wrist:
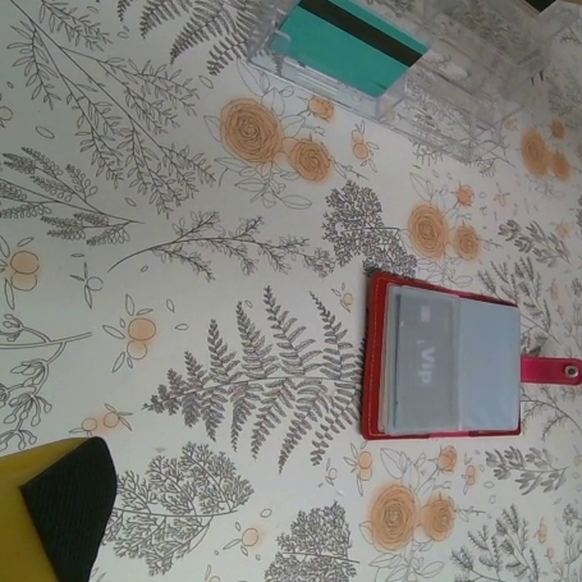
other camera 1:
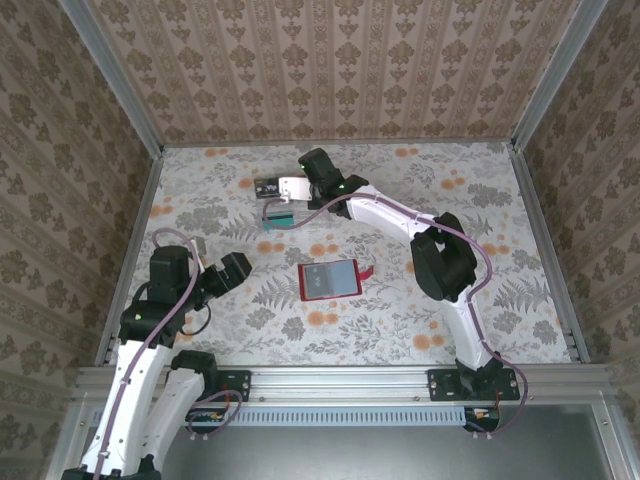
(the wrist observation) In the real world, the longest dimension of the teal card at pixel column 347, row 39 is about 0.08 metres.
